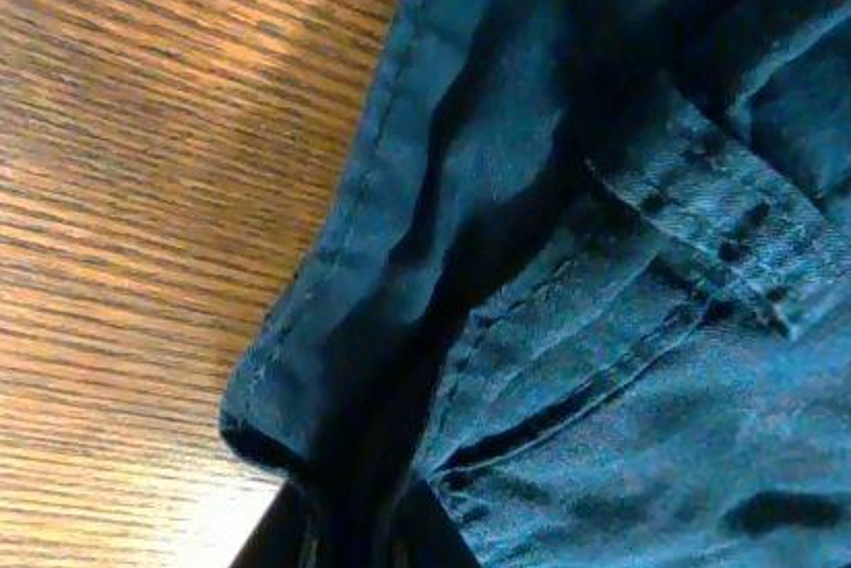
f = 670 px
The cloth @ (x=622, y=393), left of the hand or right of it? Right.
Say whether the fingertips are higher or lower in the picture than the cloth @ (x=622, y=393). Lower.
